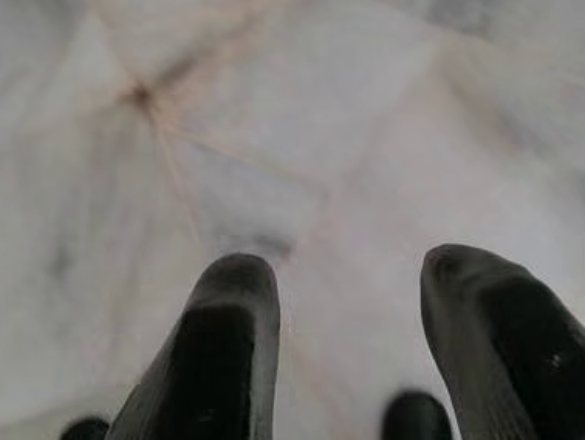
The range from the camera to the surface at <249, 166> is 71 centimetres.
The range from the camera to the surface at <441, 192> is 68 centimetres.
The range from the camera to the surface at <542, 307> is 7 centimetres.
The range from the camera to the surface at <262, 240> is 70 centimetres.
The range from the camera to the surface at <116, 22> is 80 centimetres.
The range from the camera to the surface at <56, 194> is 75 centimetres.
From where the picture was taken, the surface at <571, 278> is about 65 centimetres away.
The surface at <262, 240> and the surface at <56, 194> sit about 26 centimetres from each other.
